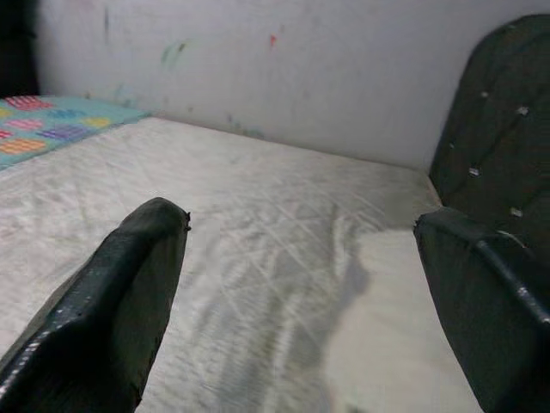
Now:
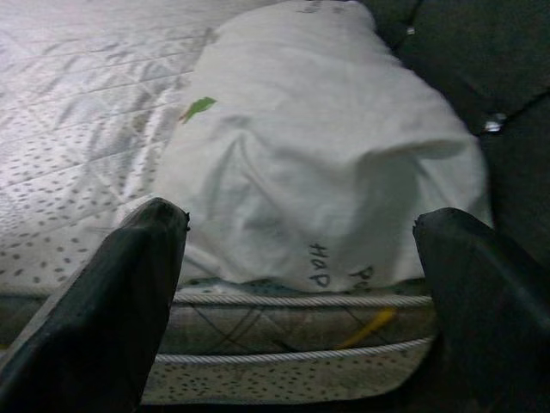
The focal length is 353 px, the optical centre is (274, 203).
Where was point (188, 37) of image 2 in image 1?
[316, 216]
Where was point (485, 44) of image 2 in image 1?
out of view
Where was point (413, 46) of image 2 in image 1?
out of view
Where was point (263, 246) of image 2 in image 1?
out of view
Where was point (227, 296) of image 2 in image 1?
out of view
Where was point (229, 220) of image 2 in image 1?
out of view
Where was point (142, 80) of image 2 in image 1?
[273, 277]
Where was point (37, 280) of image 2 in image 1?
out of view
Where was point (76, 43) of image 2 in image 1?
[218, 217]
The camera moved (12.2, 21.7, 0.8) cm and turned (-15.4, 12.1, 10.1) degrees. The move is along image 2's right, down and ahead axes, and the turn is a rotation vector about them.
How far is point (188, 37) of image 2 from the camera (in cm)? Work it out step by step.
In image 1: (316, 216)
Lens distortion: small
Corrected for the turn = (316, 216) rotated by (15.4, -12.1, -10.1) degrees = (234, 119)
Shift in y = 119 - 37 = 82 px
Pixels from centre = 119 - 203 = -84 px
Depth = (focal length × move down - pixels from centre × move ahead) / shift = (353 × 21.7 - (-84) × 0.8) / 82 = (7660.1 - (-67.2)) / 82 = 7727.3 / 82 = 94.2 cm
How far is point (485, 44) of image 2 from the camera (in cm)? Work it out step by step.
In image 1: out of view, so can't triangulate
Depth ≈ 35.1 cm
